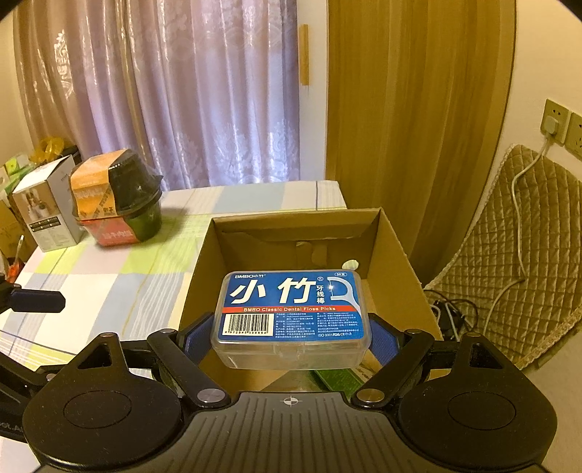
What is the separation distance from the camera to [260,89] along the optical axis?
1174 mm

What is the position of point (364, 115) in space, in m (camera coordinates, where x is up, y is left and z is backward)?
(0.300, -0.161, -0.529)

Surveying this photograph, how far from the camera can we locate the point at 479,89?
0.460m

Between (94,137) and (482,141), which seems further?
(94,137)

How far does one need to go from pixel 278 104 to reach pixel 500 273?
1213 mm

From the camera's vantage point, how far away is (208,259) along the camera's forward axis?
0.966 ft

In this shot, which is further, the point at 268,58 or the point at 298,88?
the point at 298,88

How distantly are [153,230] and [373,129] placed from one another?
51.7 cm

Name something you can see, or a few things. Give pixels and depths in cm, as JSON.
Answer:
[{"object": "floss-pick box", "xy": [291, 309], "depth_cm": 12.7}]

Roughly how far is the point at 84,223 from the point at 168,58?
1103 millimetres

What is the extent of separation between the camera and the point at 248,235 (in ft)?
1.088

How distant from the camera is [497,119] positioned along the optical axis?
506mm

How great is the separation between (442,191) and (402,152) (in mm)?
187

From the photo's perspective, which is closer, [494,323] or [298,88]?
[494,323]

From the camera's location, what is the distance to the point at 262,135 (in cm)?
135.4

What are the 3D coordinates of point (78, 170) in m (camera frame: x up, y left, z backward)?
(0.153, 0.401, -0.378)

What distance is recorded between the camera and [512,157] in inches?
18.05

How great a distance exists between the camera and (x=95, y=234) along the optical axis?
0.438 meters
